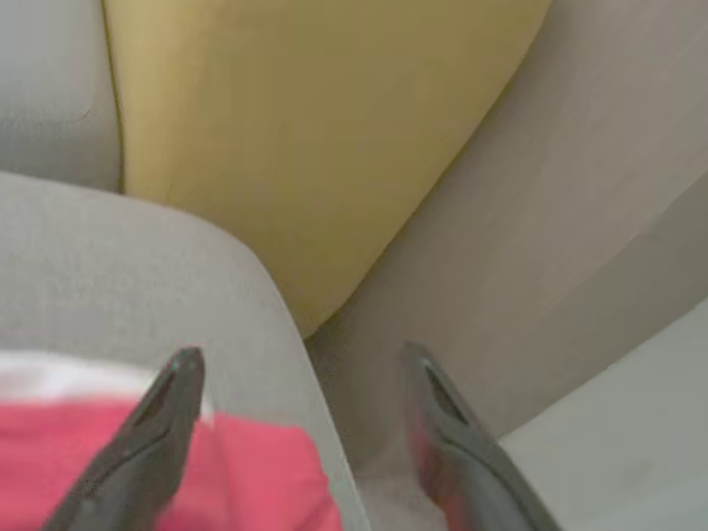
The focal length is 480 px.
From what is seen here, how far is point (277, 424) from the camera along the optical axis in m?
0.234

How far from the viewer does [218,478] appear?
0.192 metres

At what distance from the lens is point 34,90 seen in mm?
418

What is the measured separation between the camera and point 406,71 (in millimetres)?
419

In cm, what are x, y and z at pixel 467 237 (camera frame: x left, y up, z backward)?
(-11.4, 2.7, -51.5)

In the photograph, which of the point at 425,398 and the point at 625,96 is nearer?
the point at 425,398

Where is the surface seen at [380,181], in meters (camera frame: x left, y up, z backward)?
(-0.025, 0.081, -0.492)

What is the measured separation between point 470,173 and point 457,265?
0.093 meters

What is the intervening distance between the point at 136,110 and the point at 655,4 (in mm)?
444

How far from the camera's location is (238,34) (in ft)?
1.215

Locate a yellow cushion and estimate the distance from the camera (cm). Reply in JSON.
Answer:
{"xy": [301, 79], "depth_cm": 39.2}

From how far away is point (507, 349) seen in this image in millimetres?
481

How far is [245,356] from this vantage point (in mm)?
292

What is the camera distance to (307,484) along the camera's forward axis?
8.31 inches

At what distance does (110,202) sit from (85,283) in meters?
0.100

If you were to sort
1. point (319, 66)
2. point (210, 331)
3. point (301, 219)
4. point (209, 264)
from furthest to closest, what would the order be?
1. point (301, 219)
2. point (319, 66)
3. point (209, 264)
4. point (210, 331)

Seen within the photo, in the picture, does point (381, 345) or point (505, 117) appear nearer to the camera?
point (505, 117)

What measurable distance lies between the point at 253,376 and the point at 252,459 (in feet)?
0.250
